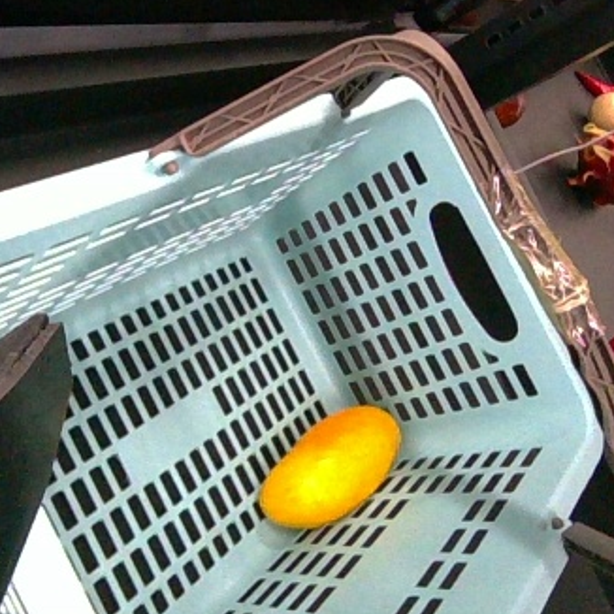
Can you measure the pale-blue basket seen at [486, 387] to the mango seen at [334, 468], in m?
0.126m
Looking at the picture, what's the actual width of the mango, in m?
0.063m
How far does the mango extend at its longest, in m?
0.116m
